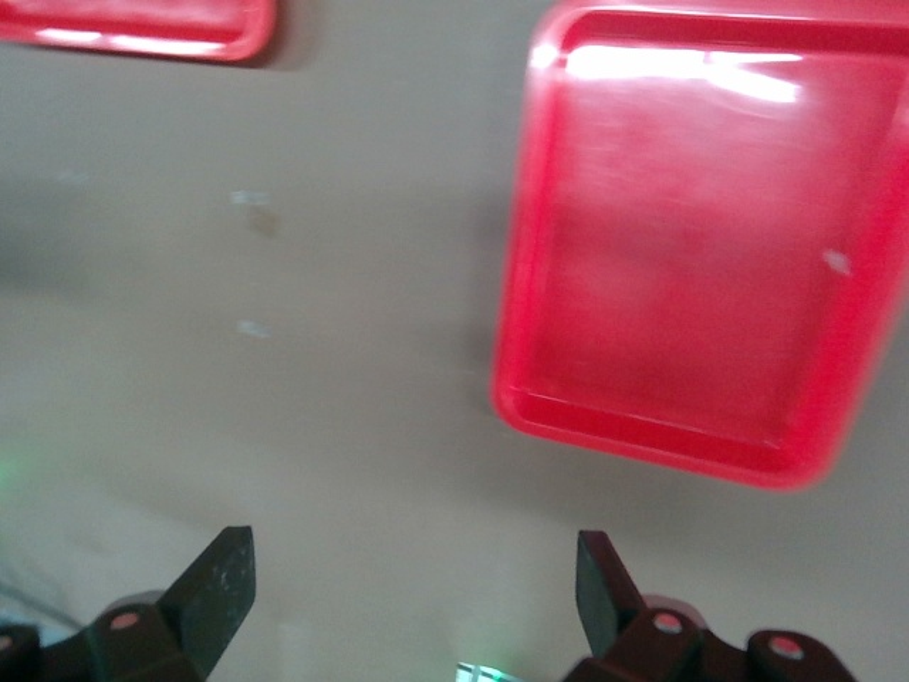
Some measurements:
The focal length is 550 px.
Q1. How far left or right of the fingertips is the plain red tray @ <682, 428> (cm)?
A1. 20.2cm right

Q2. how far forward must the claw go to be level with the plain red tray @ <682, 428>
[cm]
A2. 29.1cm

